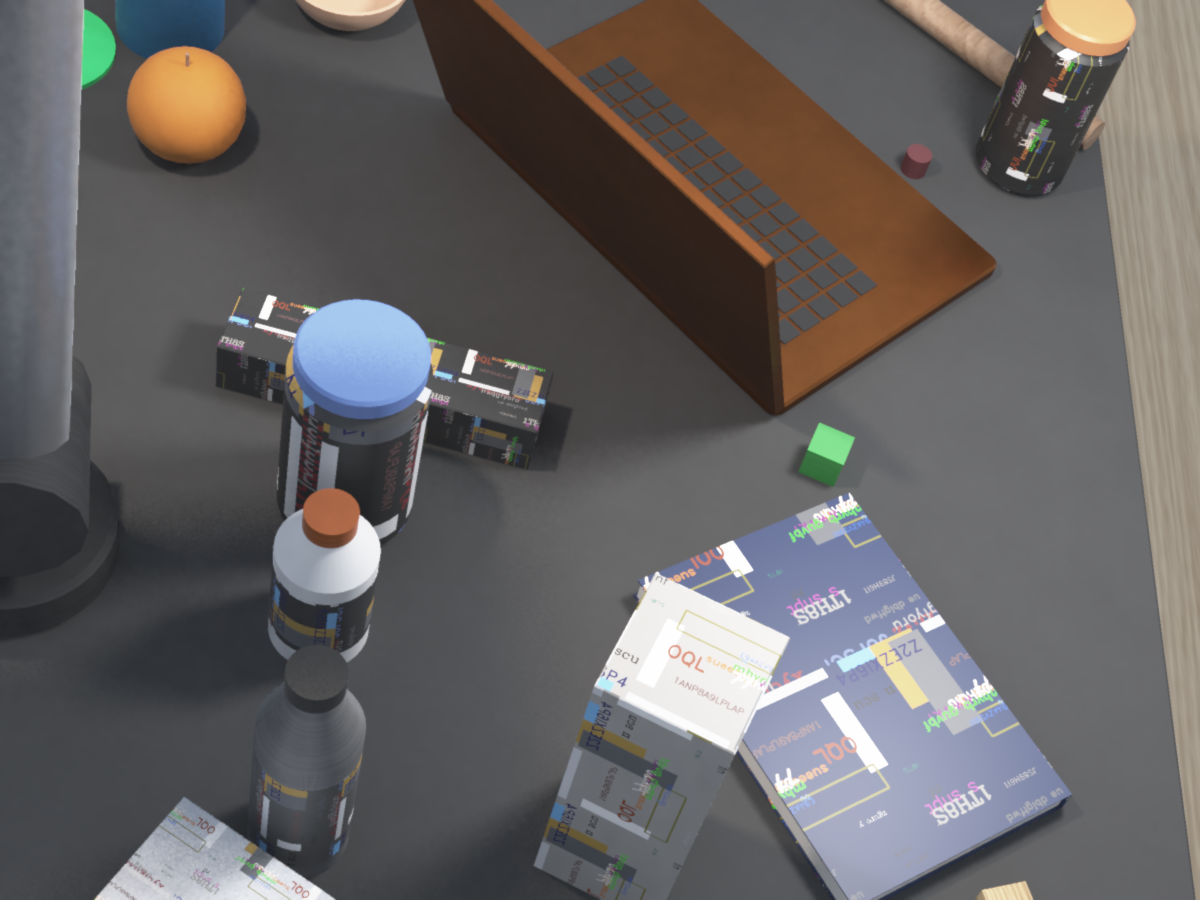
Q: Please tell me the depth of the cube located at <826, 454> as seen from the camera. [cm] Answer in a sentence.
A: The z-distance from the camera to the cube located at <826, 454> is 128 cm.
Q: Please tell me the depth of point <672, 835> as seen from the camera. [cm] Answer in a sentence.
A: The z-distance from the camera to point <672, 835> is 102 cm.
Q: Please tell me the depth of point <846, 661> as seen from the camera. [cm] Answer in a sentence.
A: The z-distance from the camera to point <846, 661> is 120 cm.
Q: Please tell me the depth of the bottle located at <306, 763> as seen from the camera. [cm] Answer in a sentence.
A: The z-distance from the camera to the bottle located at <306, 763> is 98 cm.
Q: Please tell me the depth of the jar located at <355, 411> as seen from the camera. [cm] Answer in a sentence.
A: The z-distance from the camera to the jar located at <355, 411> is 110 cm.
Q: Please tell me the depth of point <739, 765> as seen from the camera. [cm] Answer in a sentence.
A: The z-distance from the camera to point <739, 765> is 117 cm.
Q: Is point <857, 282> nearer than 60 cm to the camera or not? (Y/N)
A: N
